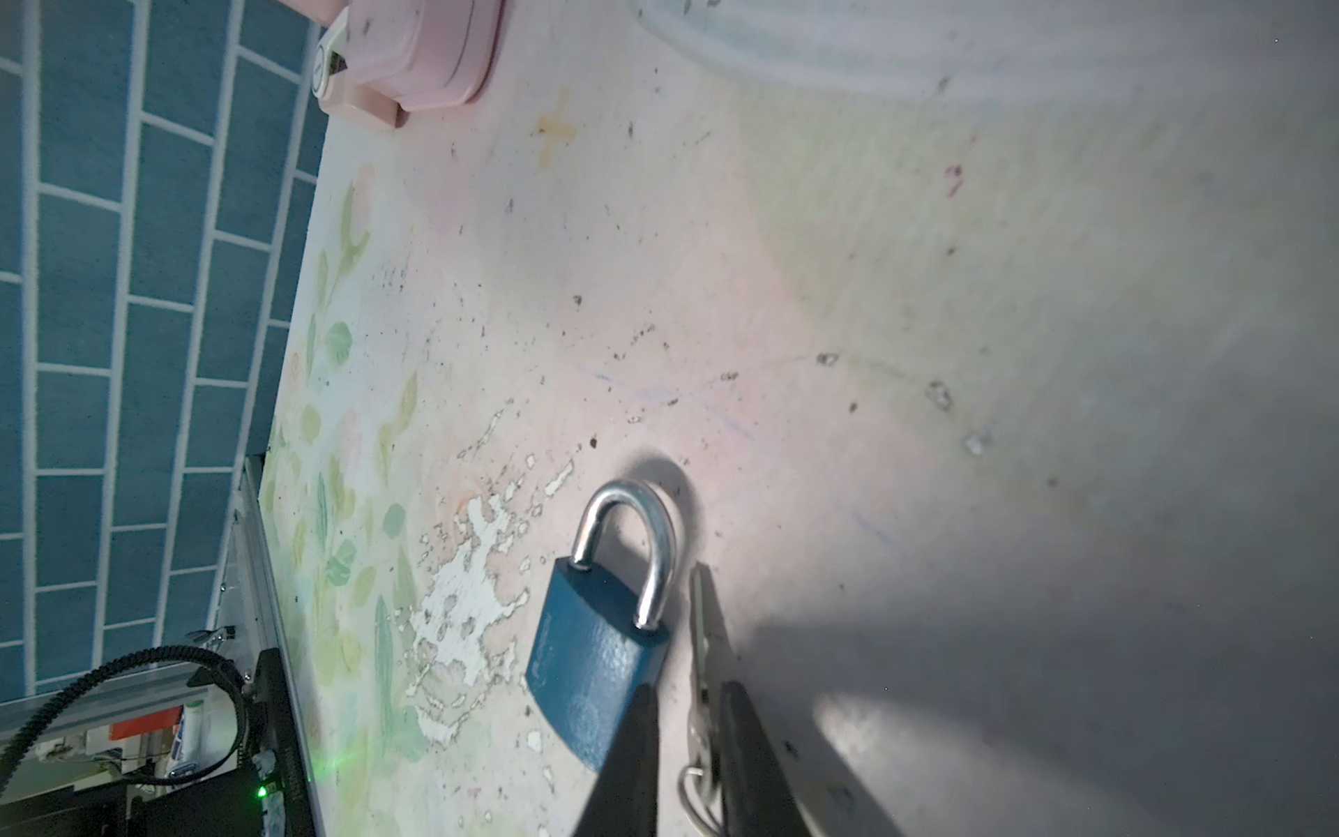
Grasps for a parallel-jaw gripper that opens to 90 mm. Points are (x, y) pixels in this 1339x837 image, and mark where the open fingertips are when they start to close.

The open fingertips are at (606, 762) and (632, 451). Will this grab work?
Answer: Yes

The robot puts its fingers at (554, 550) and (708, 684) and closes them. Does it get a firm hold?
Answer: Yes

